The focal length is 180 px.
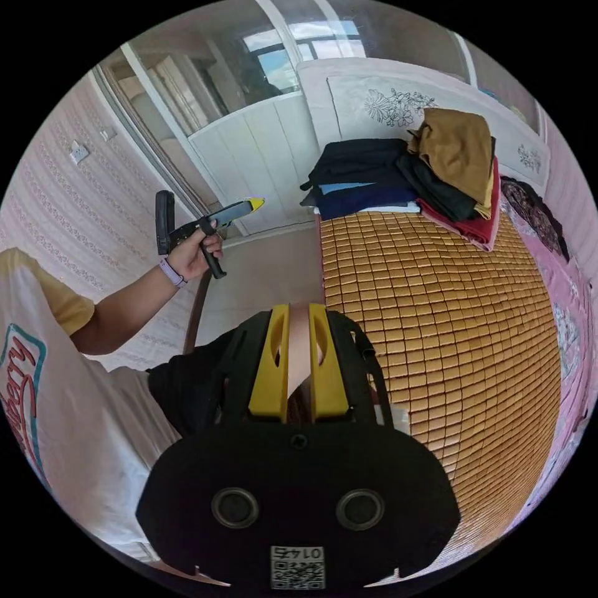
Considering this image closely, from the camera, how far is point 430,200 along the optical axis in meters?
0.250
